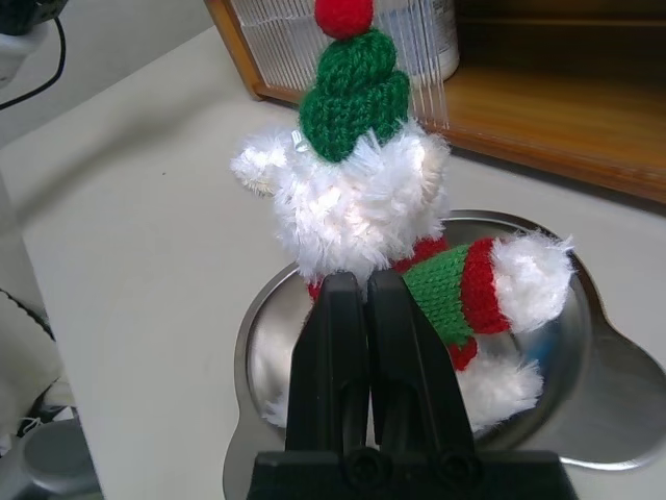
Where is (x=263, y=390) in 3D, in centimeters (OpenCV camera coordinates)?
(-3.1, 6.8, 19.9)

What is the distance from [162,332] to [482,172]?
0.236 meters

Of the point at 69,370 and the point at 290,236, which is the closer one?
the point at 290,236

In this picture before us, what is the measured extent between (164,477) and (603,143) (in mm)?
298

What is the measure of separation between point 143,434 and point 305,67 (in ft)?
1.002

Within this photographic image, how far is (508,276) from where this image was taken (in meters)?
0.103

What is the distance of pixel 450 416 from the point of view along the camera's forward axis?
0.065 metres

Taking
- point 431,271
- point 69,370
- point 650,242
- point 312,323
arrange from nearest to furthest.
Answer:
1. point 312,323
2. point 431,271
3. point 650,242
4. point 69,370

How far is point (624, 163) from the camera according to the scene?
21.9cm

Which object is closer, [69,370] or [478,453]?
[478,453]

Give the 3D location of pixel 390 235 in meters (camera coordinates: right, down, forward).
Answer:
(0.017, -0.004, 0.112)

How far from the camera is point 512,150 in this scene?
25.8 cm

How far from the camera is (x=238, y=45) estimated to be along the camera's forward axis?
40.9 centimetres

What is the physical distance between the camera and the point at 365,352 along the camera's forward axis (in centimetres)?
7.5

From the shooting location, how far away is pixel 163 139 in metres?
0.481

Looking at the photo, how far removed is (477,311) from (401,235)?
29 millimetres

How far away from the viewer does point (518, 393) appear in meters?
0.132

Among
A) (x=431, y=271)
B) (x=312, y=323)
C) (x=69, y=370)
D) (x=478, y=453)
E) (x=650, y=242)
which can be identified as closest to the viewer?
(x=478, y=453)

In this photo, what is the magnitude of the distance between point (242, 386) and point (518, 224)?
0.533 ft

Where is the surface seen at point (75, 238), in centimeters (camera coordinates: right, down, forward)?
(-24.3, -1.1, 39.2)

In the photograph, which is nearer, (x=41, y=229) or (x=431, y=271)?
(x=431, y=271)

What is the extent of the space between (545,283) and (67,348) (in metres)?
0.314

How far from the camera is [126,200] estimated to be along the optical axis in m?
0.409
